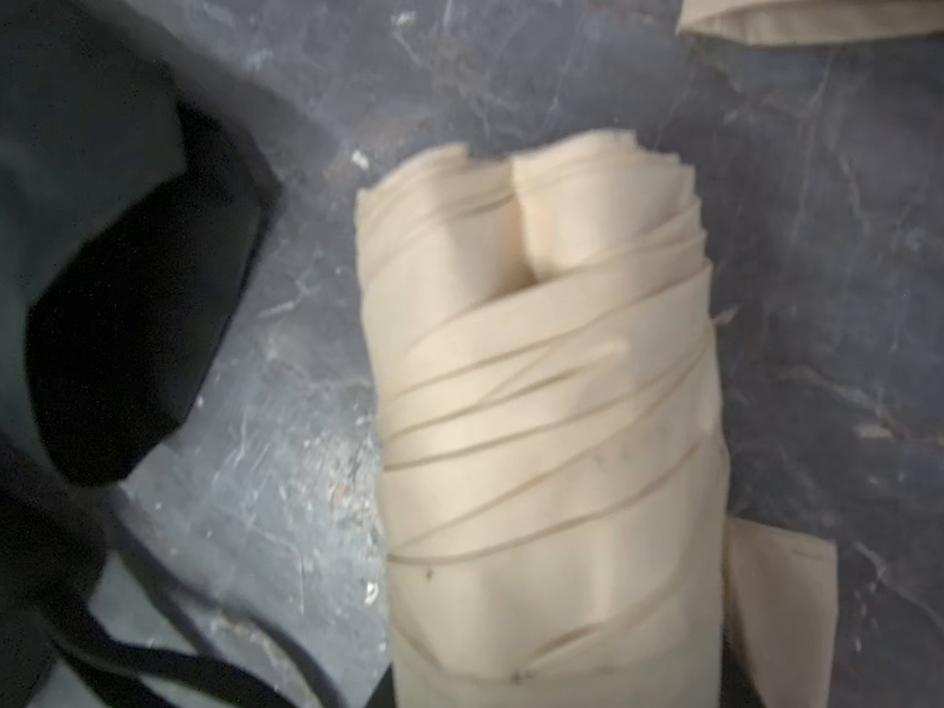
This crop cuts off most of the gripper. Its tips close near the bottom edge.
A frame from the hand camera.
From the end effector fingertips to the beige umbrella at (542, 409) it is 57 millimetres.
